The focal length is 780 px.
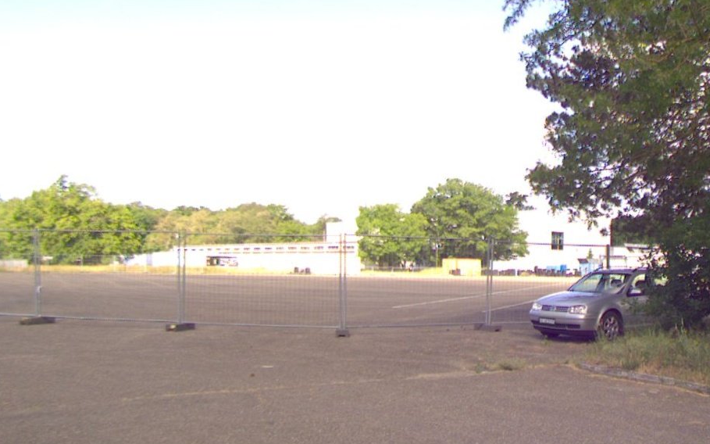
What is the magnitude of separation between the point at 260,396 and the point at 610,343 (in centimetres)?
622

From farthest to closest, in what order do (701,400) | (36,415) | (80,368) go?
1. (80,368)
2. (701,400)
3. (36,415)

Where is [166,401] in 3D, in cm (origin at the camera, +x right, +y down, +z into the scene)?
(-194, 182, 843)

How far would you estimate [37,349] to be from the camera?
13.2 meters

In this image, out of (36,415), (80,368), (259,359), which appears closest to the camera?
(36,415)

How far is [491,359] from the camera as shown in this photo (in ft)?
39.3

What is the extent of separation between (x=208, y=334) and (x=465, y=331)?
5.16 meters

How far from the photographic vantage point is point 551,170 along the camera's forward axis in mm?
12464

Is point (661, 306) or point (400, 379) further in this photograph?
point (661, 306)

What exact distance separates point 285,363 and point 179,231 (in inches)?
240

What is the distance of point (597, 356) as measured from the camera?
11550 millimetres

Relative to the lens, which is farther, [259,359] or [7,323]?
[7,323]

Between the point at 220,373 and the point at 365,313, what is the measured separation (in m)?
11.7

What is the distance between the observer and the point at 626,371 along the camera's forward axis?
1027 centimetres

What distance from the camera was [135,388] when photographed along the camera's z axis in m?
9.34

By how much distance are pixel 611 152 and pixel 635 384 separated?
456cm

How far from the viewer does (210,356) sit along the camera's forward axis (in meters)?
12.2

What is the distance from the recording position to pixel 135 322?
59.5 ft

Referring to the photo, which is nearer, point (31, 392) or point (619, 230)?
point (31, 392)

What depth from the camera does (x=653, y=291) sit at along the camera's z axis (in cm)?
1347

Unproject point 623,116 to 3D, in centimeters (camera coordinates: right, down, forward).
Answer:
(386, -146, 1082)

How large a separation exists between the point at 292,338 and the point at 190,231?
342cm

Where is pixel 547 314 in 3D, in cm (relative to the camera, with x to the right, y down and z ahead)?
(376, 173, 1472)
